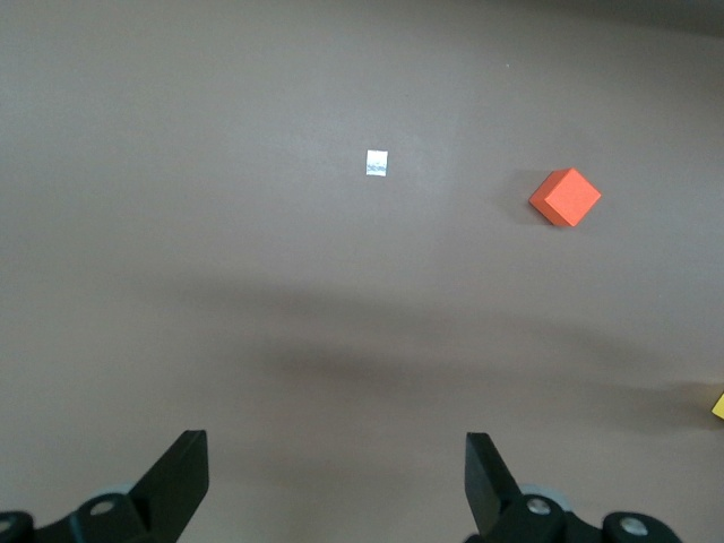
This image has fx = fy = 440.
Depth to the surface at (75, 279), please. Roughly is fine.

Roughly 541 mm.

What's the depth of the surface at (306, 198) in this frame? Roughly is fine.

It's 538 mm away.

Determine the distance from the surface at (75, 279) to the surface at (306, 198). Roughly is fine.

They're about 305 mm apart.

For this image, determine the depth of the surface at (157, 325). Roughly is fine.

I'd say 553 mm.

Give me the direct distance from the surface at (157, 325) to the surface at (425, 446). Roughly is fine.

That's roughly 386 mm.

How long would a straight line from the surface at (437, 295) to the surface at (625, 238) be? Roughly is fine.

Roughly 254 mm in a straight line.

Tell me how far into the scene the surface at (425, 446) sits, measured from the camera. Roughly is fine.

Looks like 592 mm.

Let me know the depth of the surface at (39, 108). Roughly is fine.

Depth: 509 mm.

